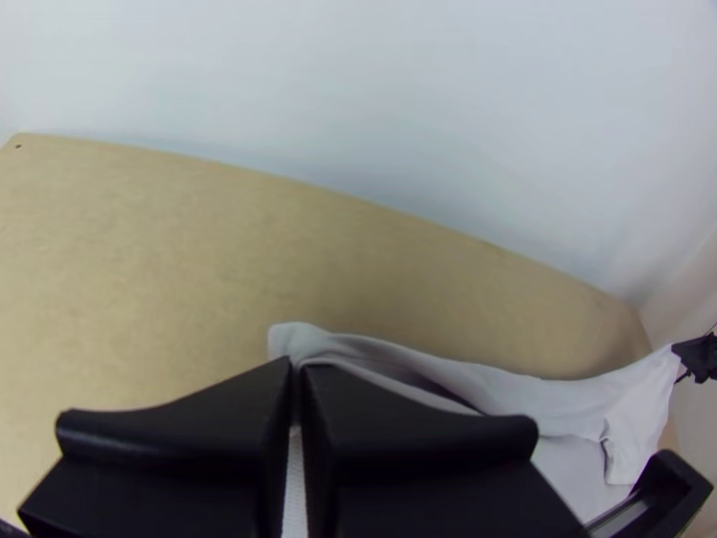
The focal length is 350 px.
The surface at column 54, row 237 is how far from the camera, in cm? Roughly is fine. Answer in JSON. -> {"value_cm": 18}
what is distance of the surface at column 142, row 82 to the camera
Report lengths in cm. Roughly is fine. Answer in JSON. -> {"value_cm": 23}
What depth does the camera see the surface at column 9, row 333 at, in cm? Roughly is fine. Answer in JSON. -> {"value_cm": 12}
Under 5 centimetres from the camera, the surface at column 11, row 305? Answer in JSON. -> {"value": false}
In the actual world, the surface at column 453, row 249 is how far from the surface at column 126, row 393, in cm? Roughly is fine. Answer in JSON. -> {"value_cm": 34}
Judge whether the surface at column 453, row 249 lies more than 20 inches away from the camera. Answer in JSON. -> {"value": false}
